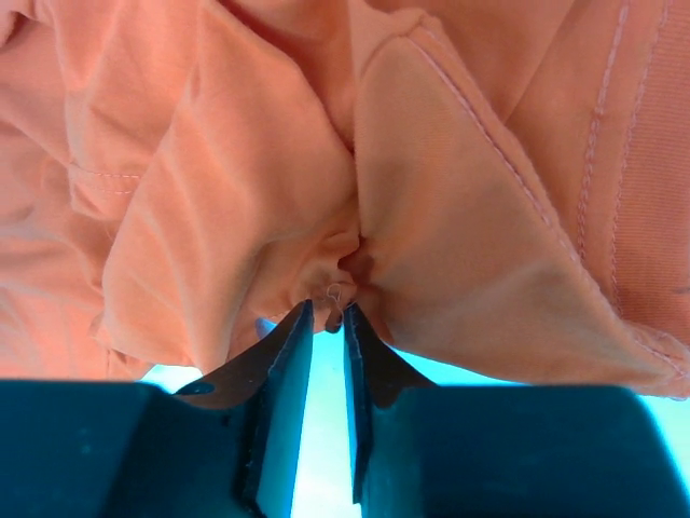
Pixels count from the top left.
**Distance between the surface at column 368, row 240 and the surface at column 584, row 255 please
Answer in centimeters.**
6.4 centimetres

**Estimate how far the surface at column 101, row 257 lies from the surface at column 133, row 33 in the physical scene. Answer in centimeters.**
10.6 centimetres

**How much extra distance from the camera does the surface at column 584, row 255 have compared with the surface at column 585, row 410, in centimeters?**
8.9 centimetres

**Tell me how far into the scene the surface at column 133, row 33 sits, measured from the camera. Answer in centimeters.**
14.1 centimetres

